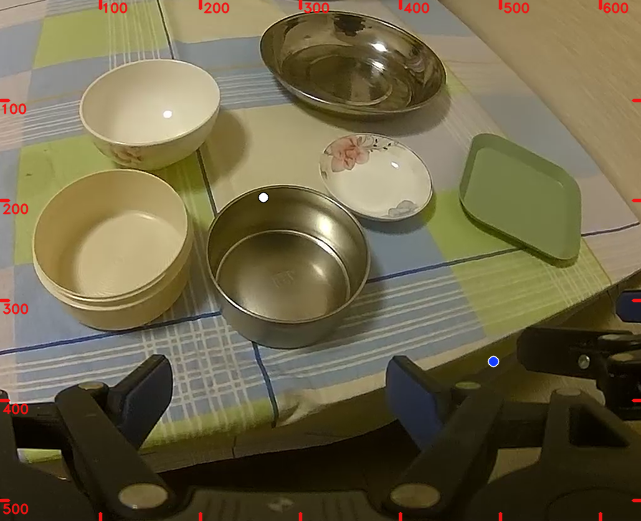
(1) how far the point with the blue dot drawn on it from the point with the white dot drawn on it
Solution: 9.5 inches
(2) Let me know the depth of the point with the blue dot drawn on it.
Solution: 15.2 inches
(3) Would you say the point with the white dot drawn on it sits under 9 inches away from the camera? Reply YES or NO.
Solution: NO
